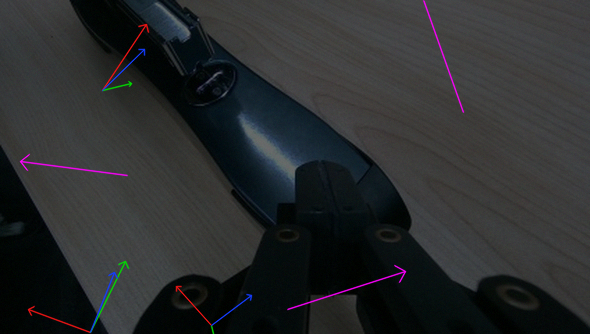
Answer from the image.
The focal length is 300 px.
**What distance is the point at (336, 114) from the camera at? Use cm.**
14.8 cm

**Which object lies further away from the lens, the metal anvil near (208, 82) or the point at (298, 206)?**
The metal anvil near (208, 82)

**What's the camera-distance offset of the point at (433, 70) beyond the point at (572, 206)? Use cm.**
3.5 cm

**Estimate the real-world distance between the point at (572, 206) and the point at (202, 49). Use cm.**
16.2 cm

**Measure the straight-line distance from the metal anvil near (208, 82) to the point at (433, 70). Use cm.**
11.2 cm

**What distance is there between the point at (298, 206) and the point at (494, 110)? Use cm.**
11.7 cm

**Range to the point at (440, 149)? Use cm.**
13.4 cm

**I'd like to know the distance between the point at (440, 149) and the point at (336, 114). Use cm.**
5.0 cm

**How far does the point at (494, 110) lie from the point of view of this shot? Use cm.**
13.9 cm

